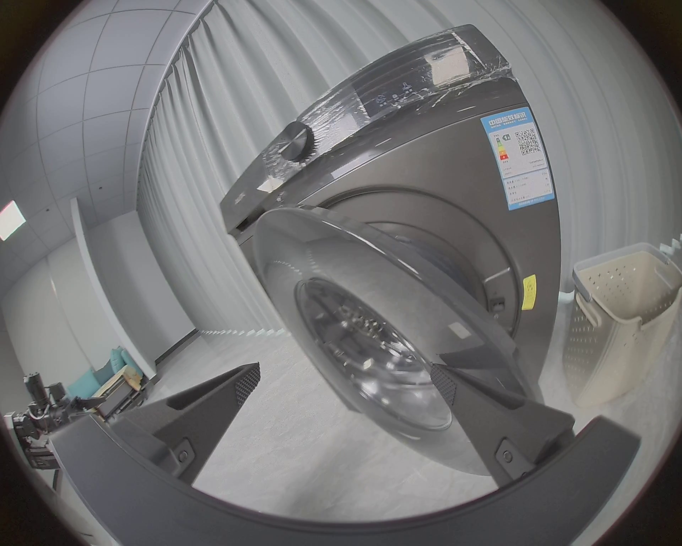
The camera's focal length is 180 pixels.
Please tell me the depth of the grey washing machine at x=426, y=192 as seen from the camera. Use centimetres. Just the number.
20.4
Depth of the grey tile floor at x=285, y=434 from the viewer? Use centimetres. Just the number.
62.0
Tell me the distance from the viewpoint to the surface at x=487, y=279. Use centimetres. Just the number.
21.7
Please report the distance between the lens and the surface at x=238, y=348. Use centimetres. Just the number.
167.0
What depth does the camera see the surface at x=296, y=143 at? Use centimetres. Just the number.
22.7
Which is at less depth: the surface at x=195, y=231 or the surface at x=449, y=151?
surface at x=449, y=151
